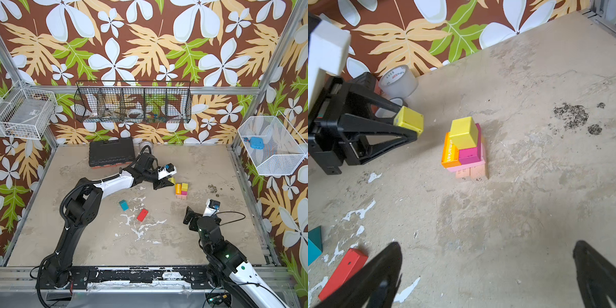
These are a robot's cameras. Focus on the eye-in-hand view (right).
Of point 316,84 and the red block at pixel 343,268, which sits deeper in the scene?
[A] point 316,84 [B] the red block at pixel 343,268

B

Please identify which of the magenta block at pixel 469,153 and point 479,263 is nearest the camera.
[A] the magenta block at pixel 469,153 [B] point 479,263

B

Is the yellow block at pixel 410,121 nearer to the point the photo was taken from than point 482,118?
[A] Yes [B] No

A

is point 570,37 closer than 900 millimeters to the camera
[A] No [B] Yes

B

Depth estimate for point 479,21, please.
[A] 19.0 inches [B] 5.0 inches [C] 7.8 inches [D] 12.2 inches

A

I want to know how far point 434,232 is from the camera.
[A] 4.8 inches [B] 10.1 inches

B

